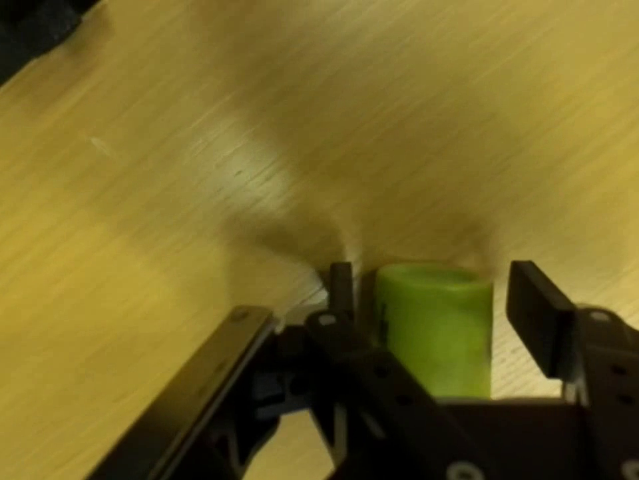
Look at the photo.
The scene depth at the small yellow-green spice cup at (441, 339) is 6 inches.
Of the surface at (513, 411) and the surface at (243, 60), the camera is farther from the surface at (243, 60).
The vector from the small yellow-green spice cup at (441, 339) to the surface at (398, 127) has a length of 3 inches.
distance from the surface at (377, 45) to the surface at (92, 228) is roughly 5 inches
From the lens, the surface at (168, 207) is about 7 inches away.
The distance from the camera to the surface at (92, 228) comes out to 7 inches.
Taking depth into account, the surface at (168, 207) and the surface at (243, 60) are 2 inches apart.
